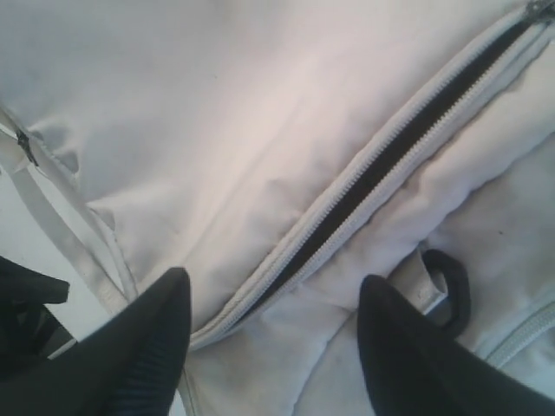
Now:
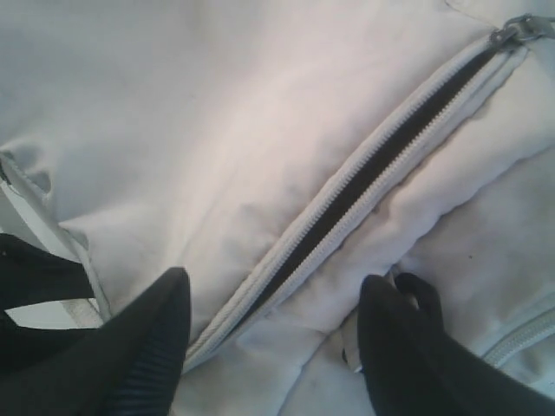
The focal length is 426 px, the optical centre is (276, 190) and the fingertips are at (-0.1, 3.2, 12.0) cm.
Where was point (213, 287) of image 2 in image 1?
[237, 261]
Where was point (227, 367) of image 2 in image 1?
[253, 341]
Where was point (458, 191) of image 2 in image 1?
[490, 164]
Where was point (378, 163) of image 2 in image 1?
[409, 136]
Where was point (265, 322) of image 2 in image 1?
[291, 297]
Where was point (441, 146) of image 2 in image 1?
[474, 118]
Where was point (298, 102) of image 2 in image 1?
[325, 79]
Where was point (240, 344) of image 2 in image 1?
[265, 318]
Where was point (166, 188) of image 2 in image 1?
[190, 168]
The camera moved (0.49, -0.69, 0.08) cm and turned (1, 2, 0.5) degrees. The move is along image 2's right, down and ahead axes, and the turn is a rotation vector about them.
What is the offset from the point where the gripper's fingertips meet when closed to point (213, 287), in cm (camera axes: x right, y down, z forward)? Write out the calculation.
Match in image 1: (237, 261)
Lens distortion: small
Corrected for the turn = (237, 261) rotated by (-1, -2, -0.5) degrees = (222, 269)
Parallax in y = 269 - 287 = -18 px
Pixels from centre = 269 - 190 = 79 px
Depth = (focal length * move down - pixels from centre * move ahead) / parallax = (426 * (-0.69) - 79 * 0.08) / (-18) = (-293.94 - 6.32) / (-18) = -300.26 / (-18) = 16.7 cm
Right of the camera = (x - centre x) * depth / focal length = (213 - 276) * 16.7 / 426 = -2.5 cm
Down from the camera = (y - centre y) * depth / focal length = (287 - 190) * 16.7 / 426 = 3.8 cm
From the fingertips = (right, down, depth) - fingertips = (-2.5, 3.8, 16.7) - (-0.1, 3.2, 12.0) = (-2.4, 0.6, 4.7) cm
Between the fingers? no
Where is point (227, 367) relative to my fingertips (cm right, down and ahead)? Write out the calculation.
Match in image 1: (253, 341)
Lens distortion: small
Corrected for the turn = (253, 341) rotated by (-1, -2, -0.5) degrees = (239, 350)
Parallax in y = 350 - 367 = -17 px
Pixels from centre = 350 - 190 = 160 px
Depth = (focal length * move down - pixels from centre * move ahead) / parallax = (426 * (-0.69) - 160 * 0.08) / (-17) = (-293.94 - 12.8) / (-17) = -306.74 / (-17) = 18.0 cm
Right of the camera = (x - centre x) * depth / focal length = (227 - 276) * 18.0 / 426 = -2.1 cm
Down from the camera = (y - centre y) * depth / focal length = (367 - 190) * 18.0 / 426 = 7.5 cm
From the fingertips = (right, down, depth) - fingertips = (-2.1, 7.5, 18.0) - (-0.1, 3.2, 12.0) = (-2.0, 4.3, 6.0) cm
Between the fingers? no
